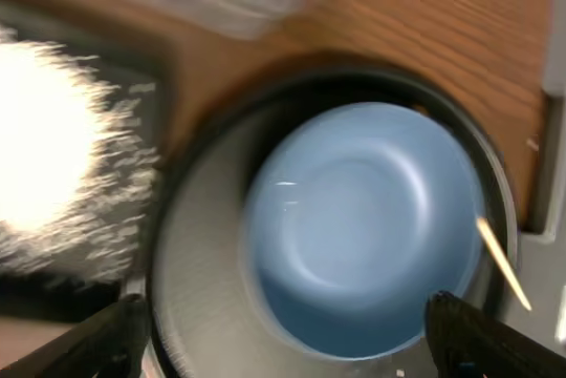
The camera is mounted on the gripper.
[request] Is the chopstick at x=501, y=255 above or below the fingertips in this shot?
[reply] Above
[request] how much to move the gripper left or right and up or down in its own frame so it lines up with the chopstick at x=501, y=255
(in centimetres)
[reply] Right by 22 cm, down by 14 cm
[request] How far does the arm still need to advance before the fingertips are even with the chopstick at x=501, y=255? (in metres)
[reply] Around 0.21 m
